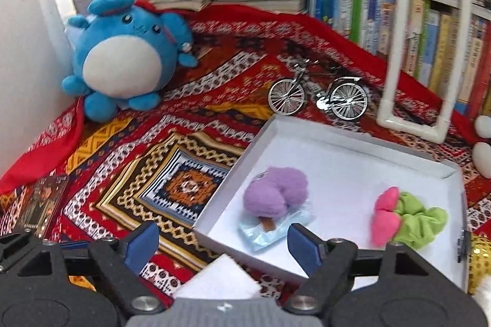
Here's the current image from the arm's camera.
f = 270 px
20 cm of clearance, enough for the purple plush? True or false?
True.
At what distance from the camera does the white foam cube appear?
Approx. 21 cm.
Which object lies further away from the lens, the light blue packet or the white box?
The white box.
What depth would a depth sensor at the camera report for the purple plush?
Approx. 29 cm.
